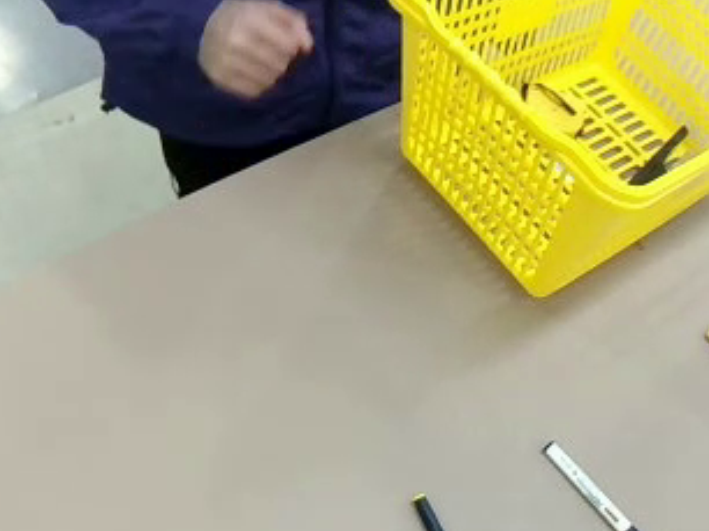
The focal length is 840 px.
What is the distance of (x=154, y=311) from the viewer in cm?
63.1

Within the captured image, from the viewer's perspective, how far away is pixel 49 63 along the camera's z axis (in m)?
2.012

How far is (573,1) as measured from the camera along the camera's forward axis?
0.766m

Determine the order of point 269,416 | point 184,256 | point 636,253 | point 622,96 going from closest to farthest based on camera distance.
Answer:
point 269,416
point 184,256
point 636,253
point 622,96

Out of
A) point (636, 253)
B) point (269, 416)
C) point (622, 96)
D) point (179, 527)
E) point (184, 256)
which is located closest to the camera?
point (179, 527)

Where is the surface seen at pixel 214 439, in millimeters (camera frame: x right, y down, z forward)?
(-100, 122, 581)

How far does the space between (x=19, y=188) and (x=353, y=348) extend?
1.376m

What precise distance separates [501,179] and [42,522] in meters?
0.410

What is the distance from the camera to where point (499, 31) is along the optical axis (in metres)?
0.724

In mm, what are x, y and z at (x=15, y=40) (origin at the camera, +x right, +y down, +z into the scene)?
(-880, -617, 2047)

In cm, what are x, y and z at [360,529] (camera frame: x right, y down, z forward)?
(0.5, 18.2, 55.9)

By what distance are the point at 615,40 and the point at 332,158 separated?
0.339m

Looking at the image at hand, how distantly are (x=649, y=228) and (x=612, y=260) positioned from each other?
0.046m

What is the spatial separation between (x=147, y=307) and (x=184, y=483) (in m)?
0.146

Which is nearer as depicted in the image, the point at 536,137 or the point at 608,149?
the point at 536,137

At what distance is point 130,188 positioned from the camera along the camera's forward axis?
5.939 ft

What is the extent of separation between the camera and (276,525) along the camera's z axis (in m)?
0.553

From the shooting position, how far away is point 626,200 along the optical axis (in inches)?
20.37

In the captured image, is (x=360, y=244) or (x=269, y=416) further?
(x=360, y=244)

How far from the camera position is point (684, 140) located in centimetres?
81.3

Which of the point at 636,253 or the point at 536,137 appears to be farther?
the point at 636,253

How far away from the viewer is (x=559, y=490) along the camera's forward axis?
1.964 ft

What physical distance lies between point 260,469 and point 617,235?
1.064 feet
